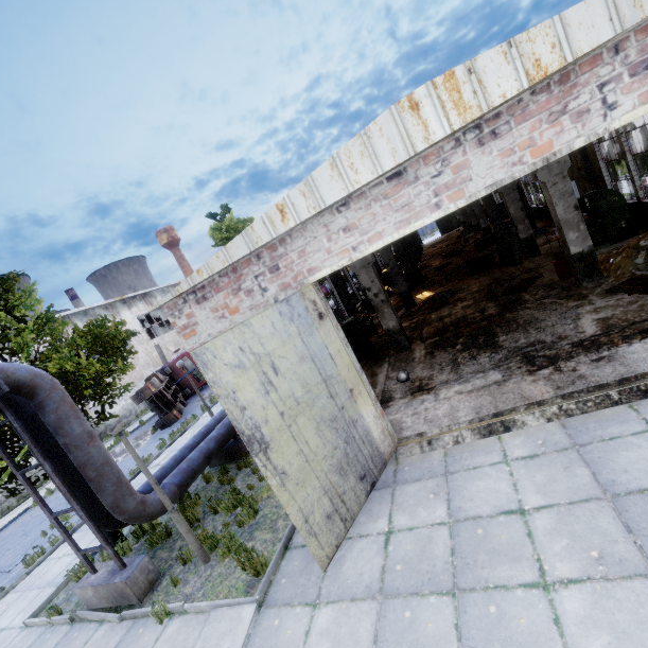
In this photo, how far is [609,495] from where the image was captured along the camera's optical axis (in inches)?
164

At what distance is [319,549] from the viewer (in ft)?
16.7

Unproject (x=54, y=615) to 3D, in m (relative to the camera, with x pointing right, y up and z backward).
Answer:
(-5.87, -6.37, -7.42)

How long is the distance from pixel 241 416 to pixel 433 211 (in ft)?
14.4

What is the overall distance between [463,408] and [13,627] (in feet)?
38.4

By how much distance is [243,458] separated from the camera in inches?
413

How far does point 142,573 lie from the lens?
683 cm

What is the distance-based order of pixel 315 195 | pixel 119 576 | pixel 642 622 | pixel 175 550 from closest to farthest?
1. pixel 642 622
2. pixel 315 195
3. pixel 119 576
4. pixel 175 550

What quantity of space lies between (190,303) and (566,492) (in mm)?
7386

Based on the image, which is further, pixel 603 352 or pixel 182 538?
pixel 182 538

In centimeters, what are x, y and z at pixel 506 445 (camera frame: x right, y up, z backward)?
(315, -211, -577)

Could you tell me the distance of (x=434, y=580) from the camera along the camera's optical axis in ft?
14.0

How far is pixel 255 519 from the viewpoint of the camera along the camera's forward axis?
7.31 meters

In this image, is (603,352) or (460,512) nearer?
(460,512)

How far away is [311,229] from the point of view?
623 cm

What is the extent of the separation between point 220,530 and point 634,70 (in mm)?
10690

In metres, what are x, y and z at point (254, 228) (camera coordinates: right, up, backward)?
(-1.28, 1.75, -6.27)

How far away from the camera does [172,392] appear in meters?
22.1

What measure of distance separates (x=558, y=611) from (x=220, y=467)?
962 cm

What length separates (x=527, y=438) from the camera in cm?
570

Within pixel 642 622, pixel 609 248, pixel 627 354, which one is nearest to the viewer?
pixel 642 622

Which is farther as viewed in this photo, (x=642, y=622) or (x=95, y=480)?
(x=95, y=480)

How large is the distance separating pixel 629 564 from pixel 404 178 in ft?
18.4
